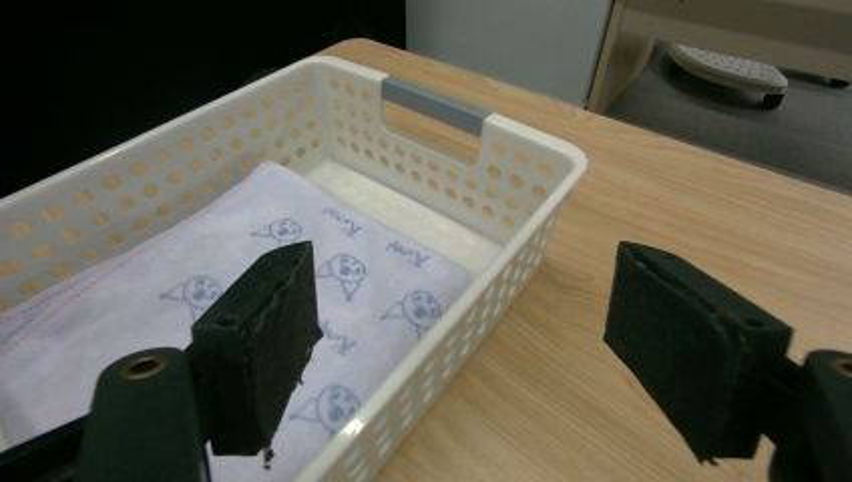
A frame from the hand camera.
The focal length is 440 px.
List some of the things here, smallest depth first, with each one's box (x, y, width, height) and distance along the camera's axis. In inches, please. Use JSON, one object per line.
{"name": "white printed cloth", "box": [0, 163, 468, 319], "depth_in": 9.0}
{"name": "white plastic basket", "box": [0, 56, 587, 424], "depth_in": 12.9}

